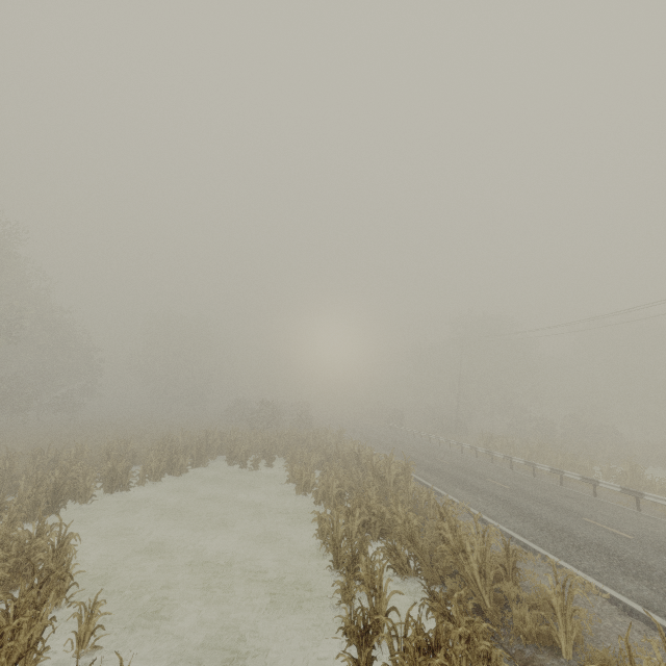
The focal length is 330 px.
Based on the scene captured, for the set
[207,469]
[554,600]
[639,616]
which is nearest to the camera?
[554,600]

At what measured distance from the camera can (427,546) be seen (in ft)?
32.8

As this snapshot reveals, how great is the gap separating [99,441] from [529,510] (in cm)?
2871

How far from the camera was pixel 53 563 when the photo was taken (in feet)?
25.4

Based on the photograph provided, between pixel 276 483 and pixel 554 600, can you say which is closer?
pixel 554 600

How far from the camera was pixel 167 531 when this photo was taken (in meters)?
12.7

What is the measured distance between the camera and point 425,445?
99.5ft

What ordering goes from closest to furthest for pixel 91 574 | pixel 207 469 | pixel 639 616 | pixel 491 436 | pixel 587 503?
pixel 639 616 < pixel 91 574 < pixel 587 503 < pixel 207 469 < pixel 491 436

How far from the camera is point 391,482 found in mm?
14320

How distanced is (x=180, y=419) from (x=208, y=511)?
34410 mm

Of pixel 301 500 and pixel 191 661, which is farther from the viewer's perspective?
pixel 301 500

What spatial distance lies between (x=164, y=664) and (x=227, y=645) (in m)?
1.21

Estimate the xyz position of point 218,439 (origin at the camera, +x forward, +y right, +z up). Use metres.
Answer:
(23.16, -8.00, -7.42)

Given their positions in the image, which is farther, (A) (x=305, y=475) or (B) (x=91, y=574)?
(A) (x=305, y=475)

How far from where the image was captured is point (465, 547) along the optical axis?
824 cm

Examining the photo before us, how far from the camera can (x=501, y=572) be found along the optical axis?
8492mm

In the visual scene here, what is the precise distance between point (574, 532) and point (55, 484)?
18738 millimetres
